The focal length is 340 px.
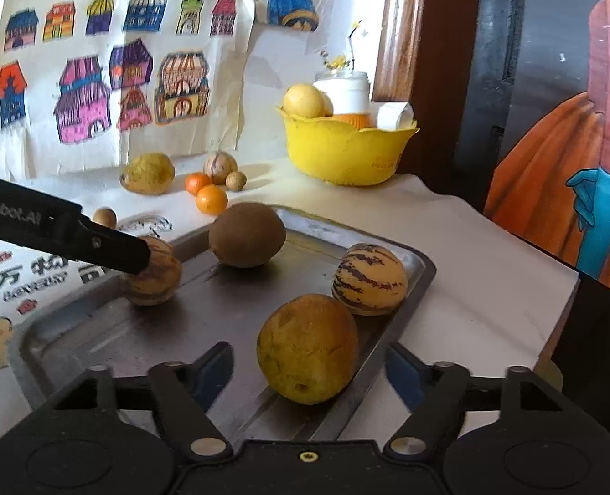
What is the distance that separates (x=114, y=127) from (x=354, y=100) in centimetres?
32.8

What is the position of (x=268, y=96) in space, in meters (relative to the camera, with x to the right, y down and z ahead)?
(-0.060, -0.250, 0.523)

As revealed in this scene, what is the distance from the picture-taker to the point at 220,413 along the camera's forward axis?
16.2 cm

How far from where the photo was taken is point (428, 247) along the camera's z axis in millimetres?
358

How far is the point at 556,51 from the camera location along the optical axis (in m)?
0.449

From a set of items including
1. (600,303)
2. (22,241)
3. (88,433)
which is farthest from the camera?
(600,303)

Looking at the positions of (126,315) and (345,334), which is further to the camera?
(126,315)

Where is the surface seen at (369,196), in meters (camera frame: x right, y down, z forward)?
(0.089, -0.071, 0.468)

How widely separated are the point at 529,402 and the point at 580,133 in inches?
26.85

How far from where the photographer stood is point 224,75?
45.1cm

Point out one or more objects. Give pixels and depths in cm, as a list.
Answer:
- brown round fruit (247, 234): 27.0 cm
- yellow bowl (344, 149): 43.4 cm
- yellow-green fruit (307, 348): 15.1 cm
- metal tray (123, 340): 19.9 cm

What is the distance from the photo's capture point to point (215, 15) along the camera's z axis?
0.394 meters

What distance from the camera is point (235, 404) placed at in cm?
16.9

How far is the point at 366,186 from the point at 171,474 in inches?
19.36

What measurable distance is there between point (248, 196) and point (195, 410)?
1.248ft

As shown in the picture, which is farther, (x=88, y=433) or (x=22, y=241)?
(x=22, y=241)

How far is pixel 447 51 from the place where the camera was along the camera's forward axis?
1.747 ft

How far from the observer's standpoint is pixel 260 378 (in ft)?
0.613
